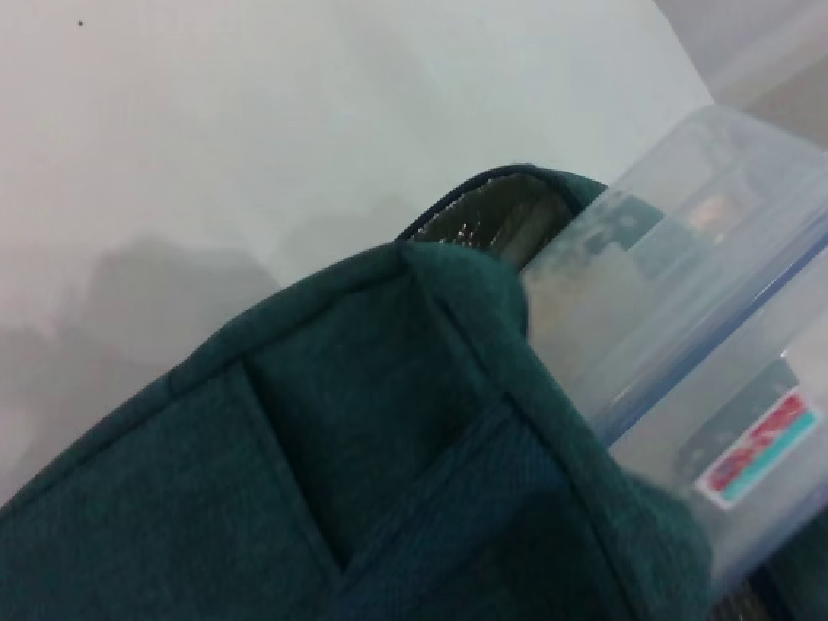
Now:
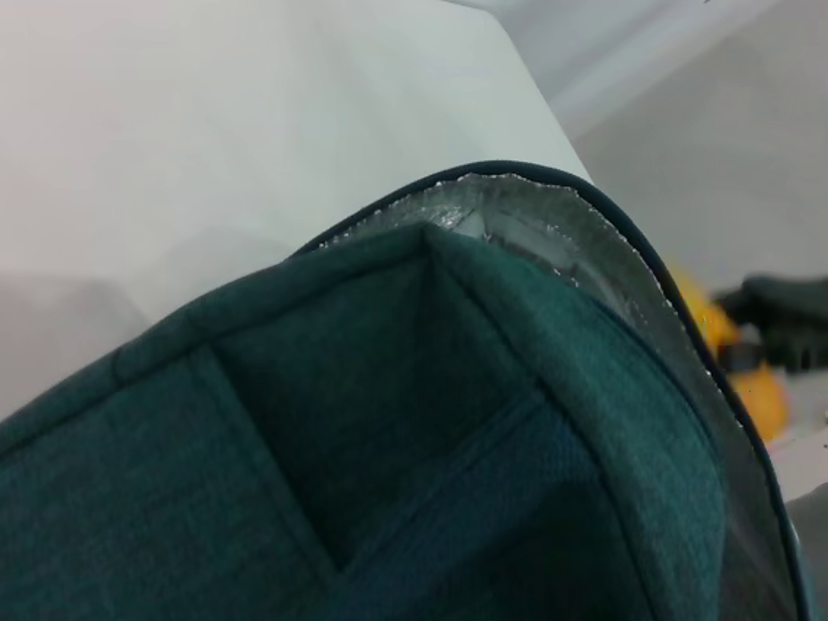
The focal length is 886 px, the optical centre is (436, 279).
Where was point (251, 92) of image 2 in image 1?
[421, 91]
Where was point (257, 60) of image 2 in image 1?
[425, 60]
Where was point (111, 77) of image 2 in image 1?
[300, 84]
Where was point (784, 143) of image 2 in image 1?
out of view
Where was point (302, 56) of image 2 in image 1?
[466, 53]
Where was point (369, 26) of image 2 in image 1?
[529, 19]
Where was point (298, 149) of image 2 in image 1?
[463, 144]
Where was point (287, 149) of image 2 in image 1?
[454, 145]
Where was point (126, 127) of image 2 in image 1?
[313, 130]
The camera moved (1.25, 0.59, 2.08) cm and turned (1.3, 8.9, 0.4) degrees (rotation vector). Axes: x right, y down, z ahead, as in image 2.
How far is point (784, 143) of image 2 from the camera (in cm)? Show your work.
Match in image 1: out of view, so can't triangulate
Depth by eye ≈ 149.2 cm
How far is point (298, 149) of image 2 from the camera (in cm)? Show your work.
Match in image 1: (463, 144)
Lens distortion: small
With the camera's turn undone = (463, 144) rotated by (-1.3, -8.9, -0.4) degrees = (324, 164)
Parallax in x = 324 - 298 = 26 px
Pixels from centre = 324 - 436 = -112 px
Depth = (focal length · move right - pixels from centre · move ahead) / parallax = (886 · 1.25 - (-112) · 2.08) / 26 = (1107.5 - (-232.96)) / 26 = 1340.46 / 26 = 51.6 cm
